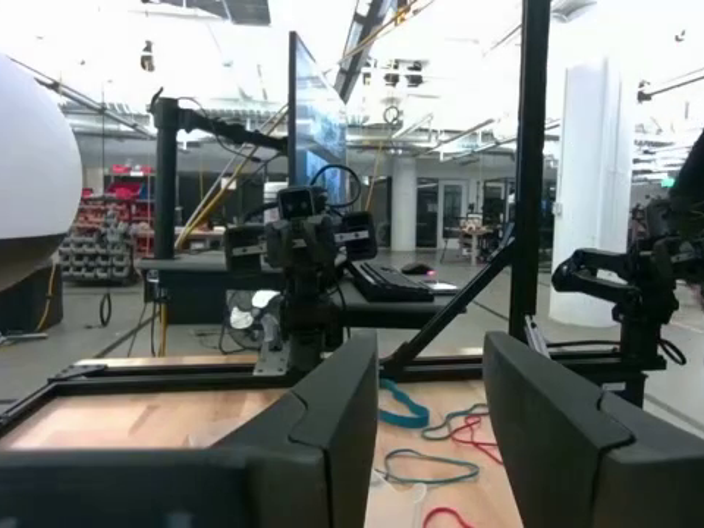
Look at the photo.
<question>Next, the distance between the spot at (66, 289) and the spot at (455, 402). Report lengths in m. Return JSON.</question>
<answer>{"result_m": 4.28}</answer>
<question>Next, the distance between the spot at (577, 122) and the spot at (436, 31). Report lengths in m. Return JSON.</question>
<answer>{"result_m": 1.60}</answer>
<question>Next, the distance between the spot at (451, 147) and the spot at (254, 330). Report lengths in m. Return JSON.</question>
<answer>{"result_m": 4.12}</answer>
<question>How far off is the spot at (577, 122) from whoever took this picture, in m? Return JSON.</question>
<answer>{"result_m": 3.24}</answer>
